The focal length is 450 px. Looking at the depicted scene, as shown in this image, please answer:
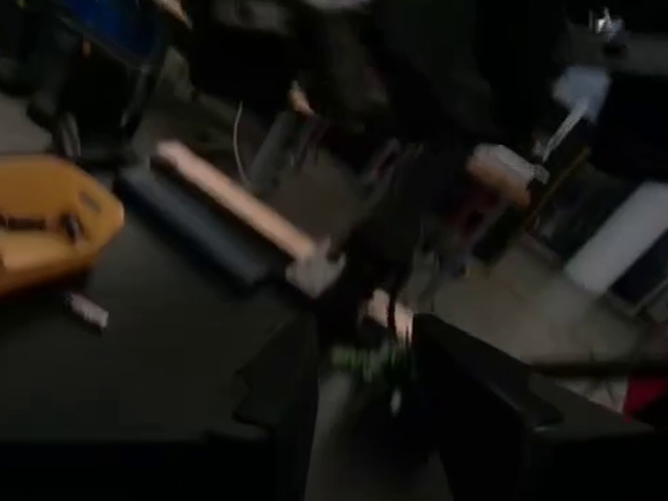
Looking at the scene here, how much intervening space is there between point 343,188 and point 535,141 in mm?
3809

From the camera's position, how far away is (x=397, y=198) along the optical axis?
1.743 feet

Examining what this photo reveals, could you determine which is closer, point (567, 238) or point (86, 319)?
point (86, 319)

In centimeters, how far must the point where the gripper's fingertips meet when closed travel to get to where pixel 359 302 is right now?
46.9

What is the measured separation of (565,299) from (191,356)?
4.722m

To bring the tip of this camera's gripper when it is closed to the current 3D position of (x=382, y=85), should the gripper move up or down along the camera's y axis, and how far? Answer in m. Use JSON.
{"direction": "up", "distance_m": 0.055}

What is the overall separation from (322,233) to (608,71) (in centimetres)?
275.6

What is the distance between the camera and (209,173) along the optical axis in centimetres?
74.6

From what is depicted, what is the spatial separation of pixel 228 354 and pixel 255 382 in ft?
1.282

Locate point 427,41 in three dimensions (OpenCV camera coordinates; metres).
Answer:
(0.019, -0.042, 0.091)

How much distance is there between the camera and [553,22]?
0.119 metres

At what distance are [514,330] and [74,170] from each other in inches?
128.39

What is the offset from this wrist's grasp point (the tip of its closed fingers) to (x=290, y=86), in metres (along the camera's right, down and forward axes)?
(-0.025, -0.084, 0.066)

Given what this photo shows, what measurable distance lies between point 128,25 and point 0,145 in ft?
3.656

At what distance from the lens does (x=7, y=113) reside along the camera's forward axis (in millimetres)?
2173

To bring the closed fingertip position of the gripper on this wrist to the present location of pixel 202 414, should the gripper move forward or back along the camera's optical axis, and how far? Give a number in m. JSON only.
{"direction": "back", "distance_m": 0.049}

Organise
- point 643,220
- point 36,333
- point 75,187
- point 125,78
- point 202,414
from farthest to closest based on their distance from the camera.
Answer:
point 643,220, point 125,78, point 75,187, point 36,333, point 202,414

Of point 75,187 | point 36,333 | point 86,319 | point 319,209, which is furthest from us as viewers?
point 319,209

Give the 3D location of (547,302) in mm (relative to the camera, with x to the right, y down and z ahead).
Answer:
(1982, 486, 4214)

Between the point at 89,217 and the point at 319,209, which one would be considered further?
the point at 319,209

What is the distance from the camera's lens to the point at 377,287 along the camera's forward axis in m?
0.566

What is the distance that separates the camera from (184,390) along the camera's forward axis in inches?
14.74

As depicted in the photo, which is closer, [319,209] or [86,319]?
[86,319]

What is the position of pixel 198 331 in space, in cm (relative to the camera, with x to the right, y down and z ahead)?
(-13.4, 8.0, 44.1)

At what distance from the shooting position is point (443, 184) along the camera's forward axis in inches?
20.68

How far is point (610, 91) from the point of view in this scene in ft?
0.457

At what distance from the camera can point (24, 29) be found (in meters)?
2.154
